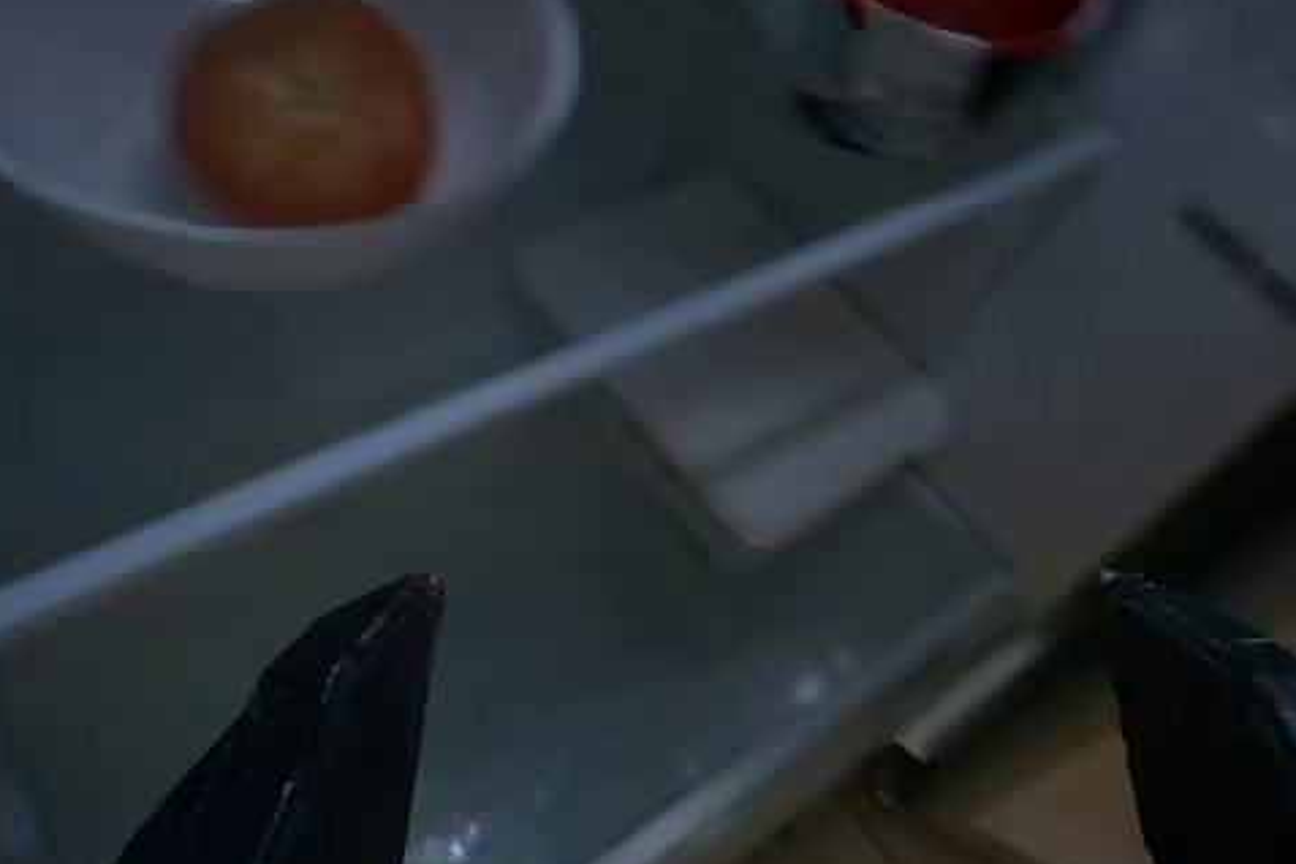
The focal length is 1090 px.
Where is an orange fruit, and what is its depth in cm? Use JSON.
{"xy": [302, 104], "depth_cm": 27.0}
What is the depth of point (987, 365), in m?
0.511
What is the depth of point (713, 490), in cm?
47.2
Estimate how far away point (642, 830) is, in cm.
43.7
